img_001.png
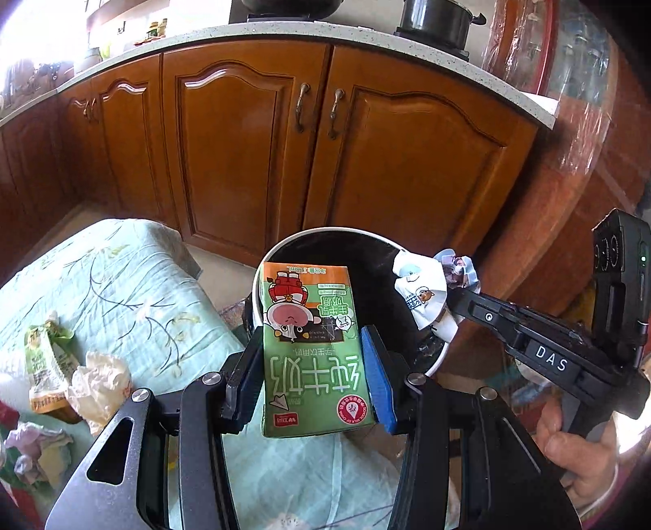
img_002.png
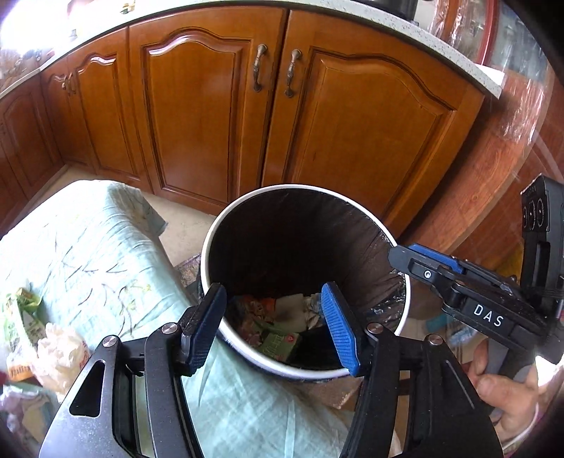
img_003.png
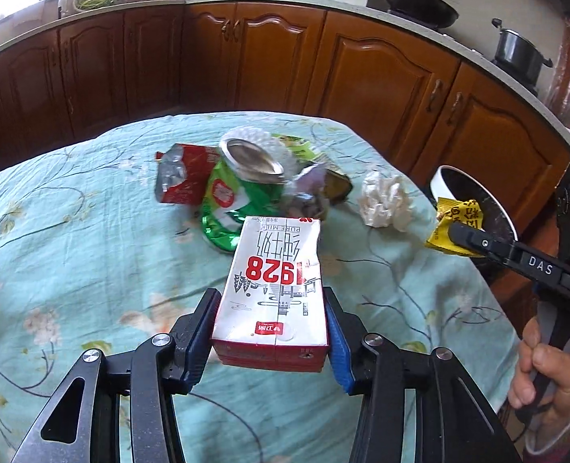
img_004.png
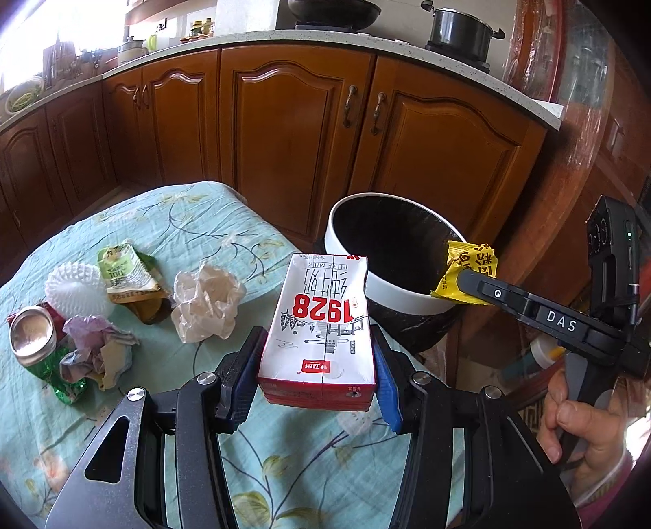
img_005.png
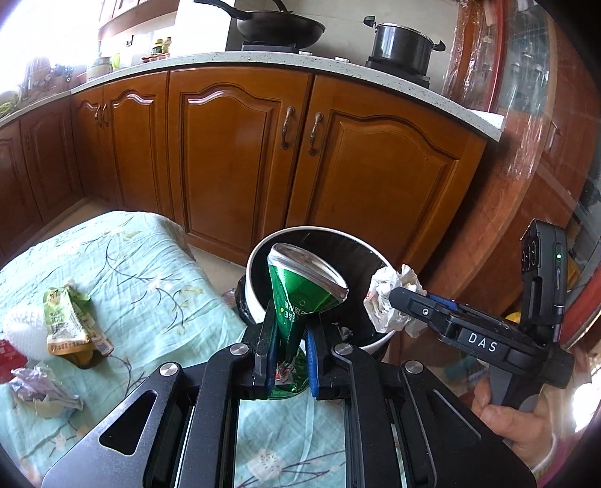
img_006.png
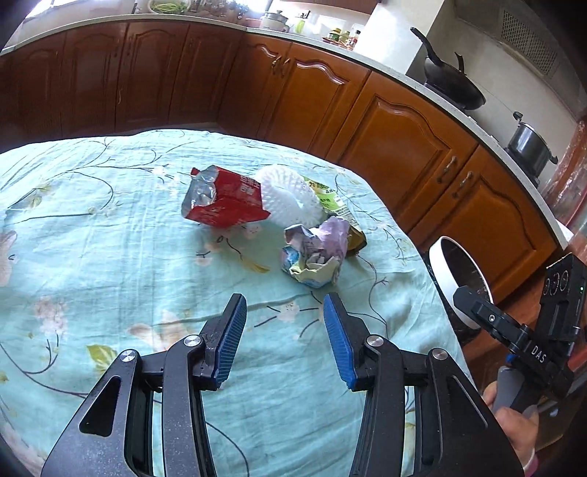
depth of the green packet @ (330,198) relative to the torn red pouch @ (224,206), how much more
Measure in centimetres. ~8.6 centimeters
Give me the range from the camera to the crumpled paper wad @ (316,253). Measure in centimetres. ~18.6 centimeters
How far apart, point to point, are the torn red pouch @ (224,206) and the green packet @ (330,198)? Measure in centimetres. ~14.2 centimeters
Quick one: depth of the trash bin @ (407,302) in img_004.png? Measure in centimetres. ~22.9 centimeters
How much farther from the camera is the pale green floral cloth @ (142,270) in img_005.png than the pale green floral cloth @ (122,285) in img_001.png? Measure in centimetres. 3.6 centimeters
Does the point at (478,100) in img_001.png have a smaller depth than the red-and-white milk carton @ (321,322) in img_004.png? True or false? false
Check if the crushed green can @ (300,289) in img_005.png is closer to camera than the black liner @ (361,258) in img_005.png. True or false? true
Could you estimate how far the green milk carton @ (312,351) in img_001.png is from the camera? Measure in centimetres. ~10.6 centimeters
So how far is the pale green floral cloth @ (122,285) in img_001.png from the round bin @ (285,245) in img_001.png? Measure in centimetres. ~19.3 centimeters
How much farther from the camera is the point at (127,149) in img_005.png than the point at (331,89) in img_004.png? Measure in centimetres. 22.1 centimeters
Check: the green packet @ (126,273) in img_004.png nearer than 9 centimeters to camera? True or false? false
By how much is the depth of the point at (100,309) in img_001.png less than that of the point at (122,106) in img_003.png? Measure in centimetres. 83.6 centimeters
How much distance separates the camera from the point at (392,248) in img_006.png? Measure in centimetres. ~31.5 centimeters
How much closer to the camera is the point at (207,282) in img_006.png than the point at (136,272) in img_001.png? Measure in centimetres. 5.2 centimeters
